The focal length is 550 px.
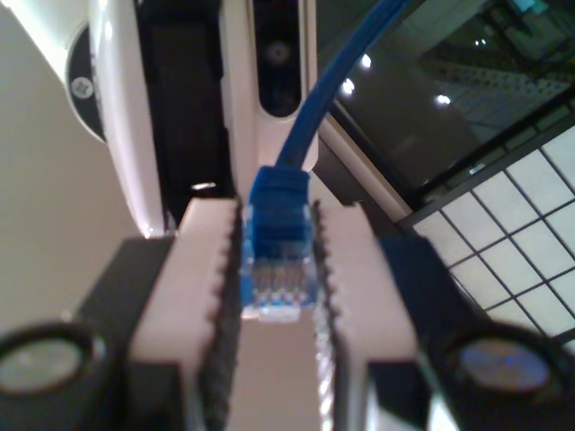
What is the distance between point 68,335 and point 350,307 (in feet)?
0.12

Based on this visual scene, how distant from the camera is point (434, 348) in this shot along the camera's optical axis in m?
0.07

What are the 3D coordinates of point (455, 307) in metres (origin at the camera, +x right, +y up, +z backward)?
(0.024, -0.012, -0.078)

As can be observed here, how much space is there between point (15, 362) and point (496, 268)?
145.9 cm

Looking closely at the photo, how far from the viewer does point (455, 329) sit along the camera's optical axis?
2.85 inches

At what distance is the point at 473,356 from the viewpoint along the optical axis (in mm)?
68

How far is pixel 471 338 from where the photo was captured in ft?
0.23

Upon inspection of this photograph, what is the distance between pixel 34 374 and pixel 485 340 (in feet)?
0.17

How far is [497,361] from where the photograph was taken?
0.214 feet

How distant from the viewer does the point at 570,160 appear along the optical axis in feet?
4.10

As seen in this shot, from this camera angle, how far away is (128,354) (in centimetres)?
6.7

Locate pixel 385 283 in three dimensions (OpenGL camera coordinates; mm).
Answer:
(15, -10, -84)

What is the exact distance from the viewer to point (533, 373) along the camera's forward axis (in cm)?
6.2

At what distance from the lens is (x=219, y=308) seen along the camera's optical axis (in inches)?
3.02

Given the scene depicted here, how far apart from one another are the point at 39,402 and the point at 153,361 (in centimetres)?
1.2

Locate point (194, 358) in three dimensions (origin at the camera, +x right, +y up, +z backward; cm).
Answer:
(-1.1, -1.6, -6.4)
